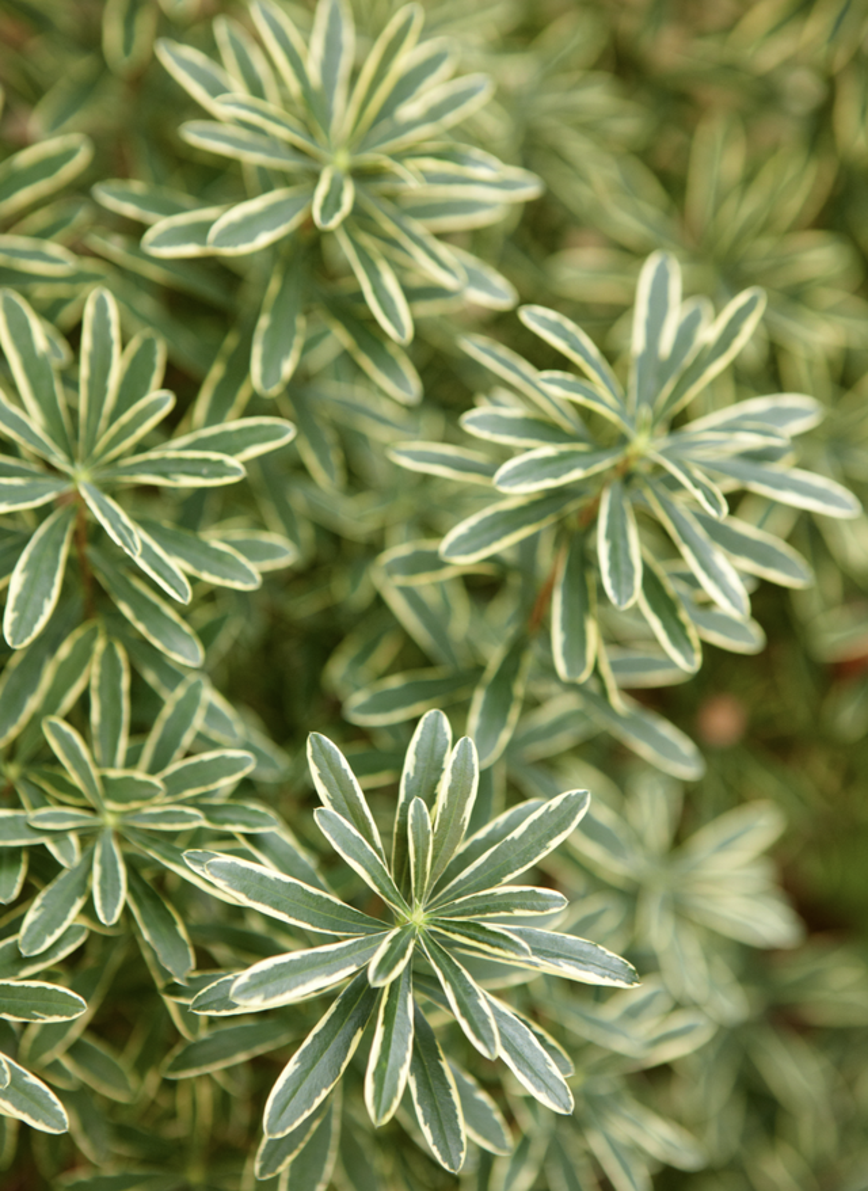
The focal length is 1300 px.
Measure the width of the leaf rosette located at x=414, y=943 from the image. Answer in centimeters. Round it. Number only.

8

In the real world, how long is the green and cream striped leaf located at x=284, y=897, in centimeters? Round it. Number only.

4

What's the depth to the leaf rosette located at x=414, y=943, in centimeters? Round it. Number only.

24

